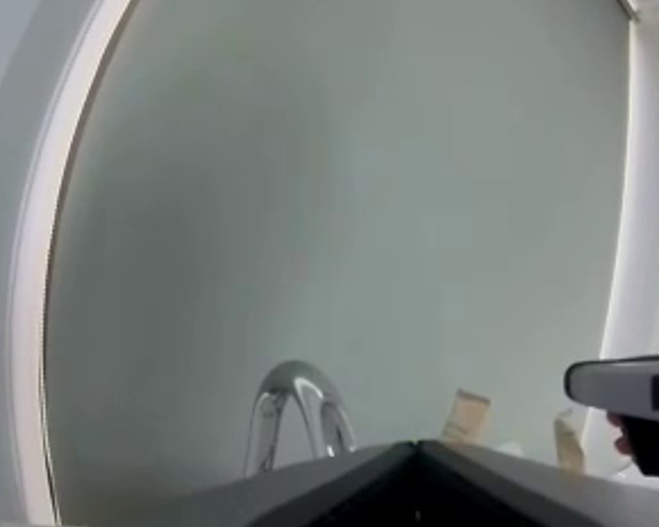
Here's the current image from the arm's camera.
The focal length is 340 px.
The actual distance between point (582, 221) and point (414, 51) is close to 28.2 inches.
Between point (616, 298) and point (466, 296), the one lying at greater depth is point (616, 298).
Of point (432, 257) and point (582, 221), the one with the larger depth is point (582, 221).
